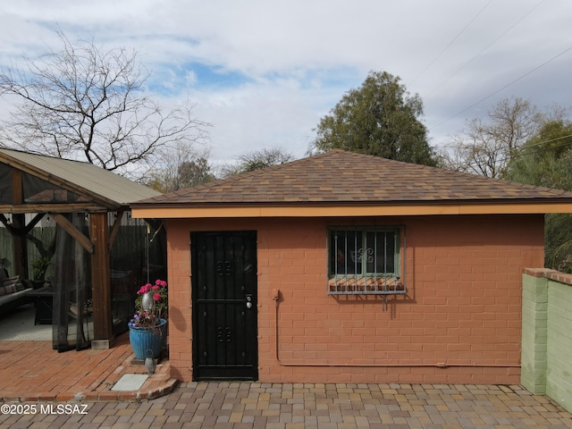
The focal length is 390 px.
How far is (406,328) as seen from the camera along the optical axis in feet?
16.9

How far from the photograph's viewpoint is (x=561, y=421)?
164 inches

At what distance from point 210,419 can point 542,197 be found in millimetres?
4734

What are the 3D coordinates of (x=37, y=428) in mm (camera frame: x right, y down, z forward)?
(-2681, 2314, 4164)

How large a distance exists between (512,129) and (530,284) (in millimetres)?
27089

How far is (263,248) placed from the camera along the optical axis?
5.18 meters

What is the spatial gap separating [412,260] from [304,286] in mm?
1484

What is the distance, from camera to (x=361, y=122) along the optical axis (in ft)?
68.5

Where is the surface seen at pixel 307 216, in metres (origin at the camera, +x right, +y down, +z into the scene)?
(0.27, 0.03, 4.95)

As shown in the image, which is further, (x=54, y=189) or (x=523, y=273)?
(x=54, y=189)

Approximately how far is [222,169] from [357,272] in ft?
91.1

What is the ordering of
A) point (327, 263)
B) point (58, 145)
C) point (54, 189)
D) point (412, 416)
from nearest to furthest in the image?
1. point (412, 416)
2. point (327, 263)
3. point (54, 189)
4. point (58, 145)

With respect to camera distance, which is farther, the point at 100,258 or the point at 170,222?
the point at 100,258

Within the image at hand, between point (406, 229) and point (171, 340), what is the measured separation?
352 centimetres

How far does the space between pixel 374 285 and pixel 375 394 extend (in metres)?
1.35

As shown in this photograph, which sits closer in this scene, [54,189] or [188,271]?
[188,271]

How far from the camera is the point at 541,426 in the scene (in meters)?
4.07

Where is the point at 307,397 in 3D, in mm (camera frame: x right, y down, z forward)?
(261, 2272, 4789)

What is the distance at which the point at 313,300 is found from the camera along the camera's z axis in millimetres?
5180

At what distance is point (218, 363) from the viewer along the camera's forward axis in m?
5.27

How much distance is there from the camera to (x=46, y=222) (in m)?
12.0

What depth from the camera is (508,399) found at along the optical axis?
186 inches

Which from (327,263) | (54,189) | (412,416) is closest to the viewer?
(412,416)
